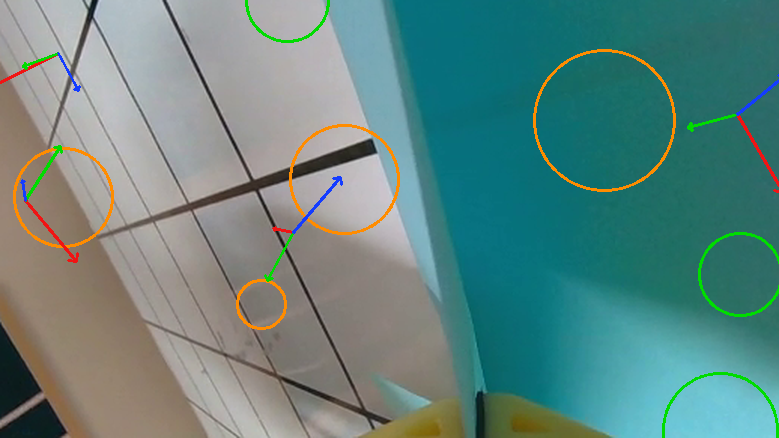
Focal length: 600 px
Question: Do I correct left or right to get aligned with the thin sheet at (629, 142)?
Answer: Right.

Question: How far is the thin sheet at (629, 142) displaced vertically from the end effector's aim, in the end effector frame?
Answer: Up by 41 mm.

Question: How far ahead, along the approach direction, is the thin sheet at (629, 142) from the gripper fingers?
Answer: ~18 mm.

